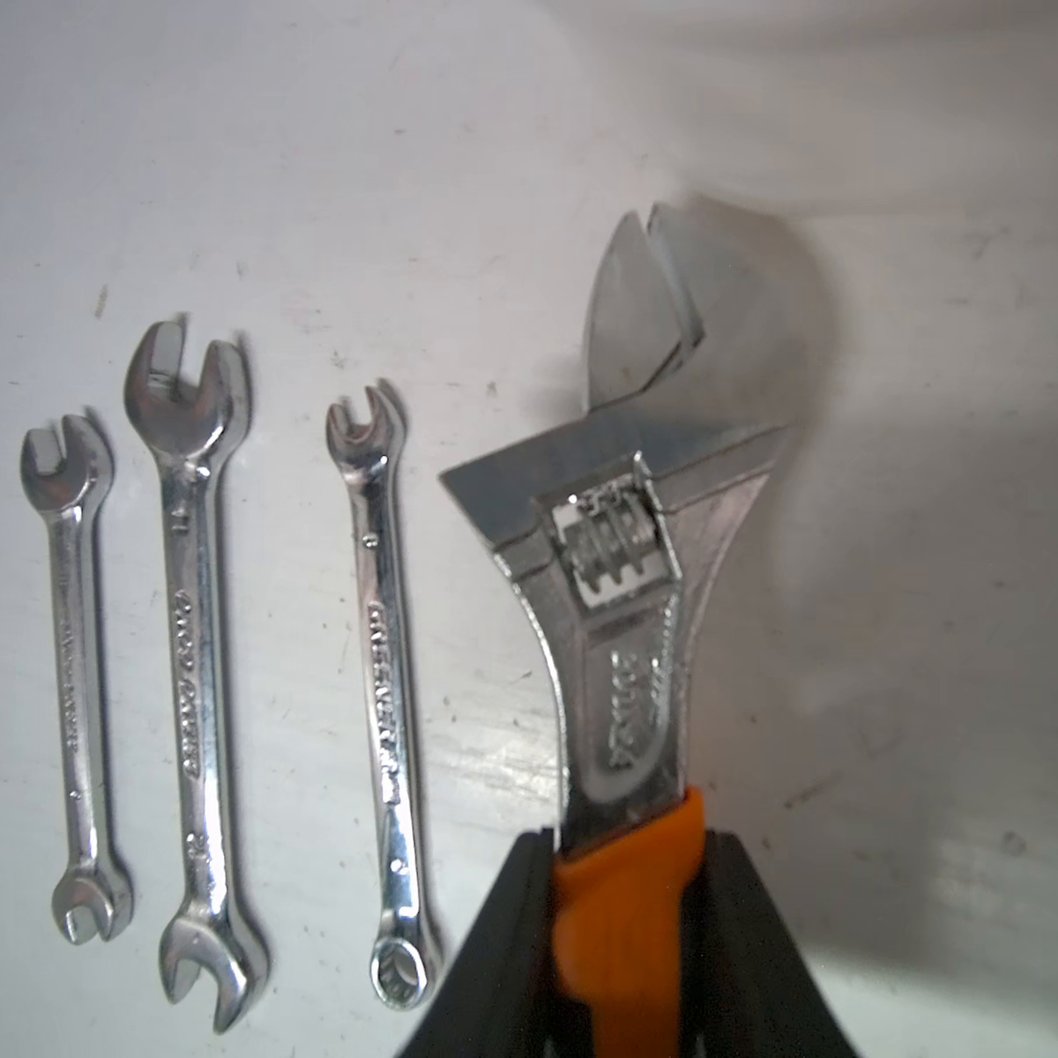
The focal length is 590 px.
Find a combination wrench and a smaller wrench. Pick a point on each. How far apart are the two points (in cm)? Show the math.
Combination wrench: at (192, 424), depth ≈ 13.0 cm
Smaller wrench: at (69, 479), depth ≈ 14.0 cm
Difference across the image ≈ 3.8 cm
Depth difference = 14.0 − 13.0 = 1.0 cm
Total distance = √(difference across the image² + depth difference²) = √(3.8² + 1.0²) = 3.9 cm
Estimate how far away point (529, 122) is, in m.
0.11
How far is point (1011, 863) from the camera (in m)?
0.10
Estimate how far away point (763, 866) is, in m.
0.10
